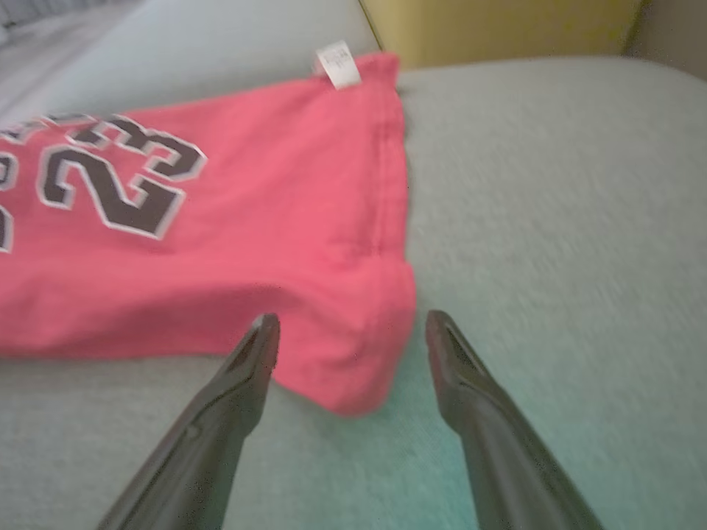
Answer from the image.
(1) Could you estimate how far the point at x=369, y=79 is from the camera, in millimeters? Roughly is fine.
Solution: 306 millimetres
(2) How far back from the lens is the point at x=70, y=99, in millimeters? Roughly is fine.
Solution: 548 millimetres
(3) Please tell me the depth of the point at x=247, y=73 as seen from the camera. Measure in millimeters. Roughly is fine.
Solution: 539 millimetres
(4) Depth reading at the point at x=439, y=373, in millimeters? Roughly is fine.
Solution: 87 millimetres
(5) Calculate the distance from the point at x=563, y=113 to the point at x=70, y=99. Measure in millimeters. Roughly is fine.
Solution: 660 millimetres
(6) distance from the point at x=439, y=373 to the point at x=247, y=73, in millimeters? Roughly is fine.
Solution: 571 millimetres
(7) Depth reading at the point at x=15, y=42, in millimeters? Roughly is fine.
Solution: 2523 millimetres
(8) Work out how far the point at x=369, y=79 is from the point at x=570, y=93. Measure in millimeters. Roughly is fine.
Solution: 169 millimetres
